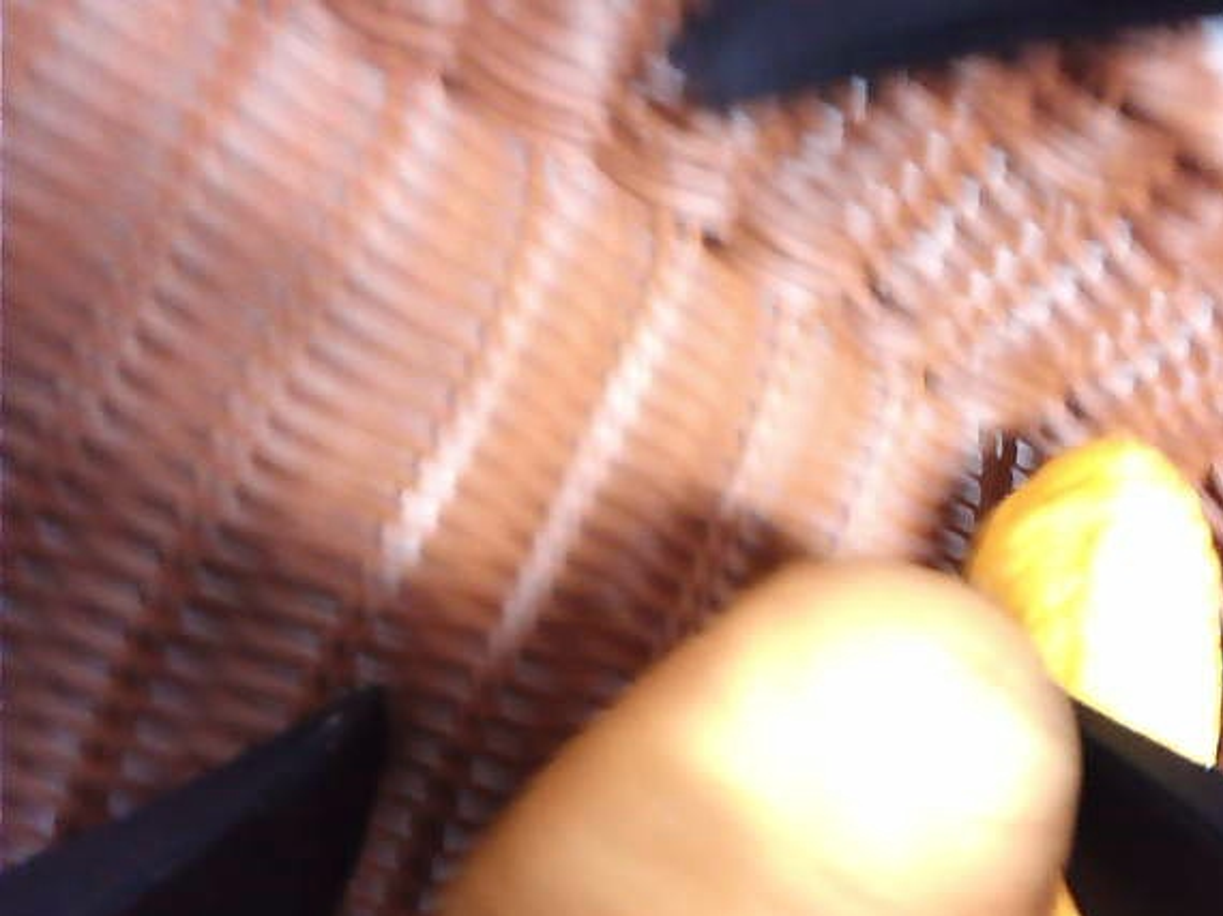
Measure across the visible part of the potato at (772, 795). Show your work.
Physical size ≈ 5.6 cm
Edges: (522, 795), (1076, 795)
Size in the image = 1076 - 522 = 554 px
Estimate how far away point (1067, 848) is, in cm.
10.4
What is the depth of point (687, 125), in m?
0.14
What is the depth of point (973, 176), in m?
0.14
